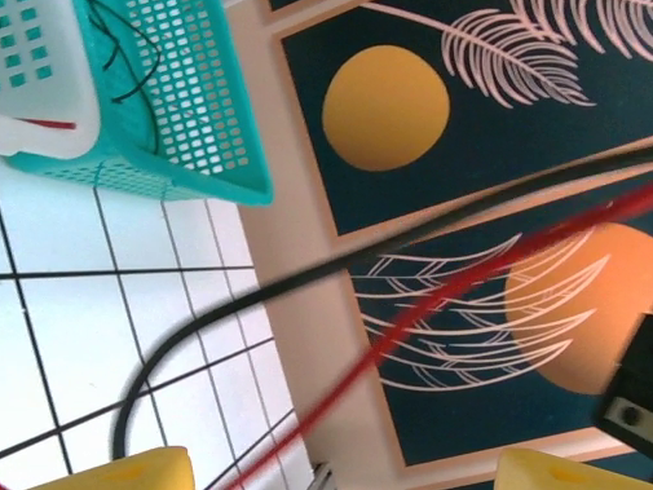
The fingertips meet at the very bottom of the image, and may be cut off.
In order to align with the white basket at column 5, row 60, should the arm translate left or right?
Left
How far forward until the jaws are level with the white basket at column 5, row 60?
215 mm
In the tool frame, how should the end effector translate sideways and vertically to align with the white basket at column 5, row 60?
172 mm to the left, then 61 mm up
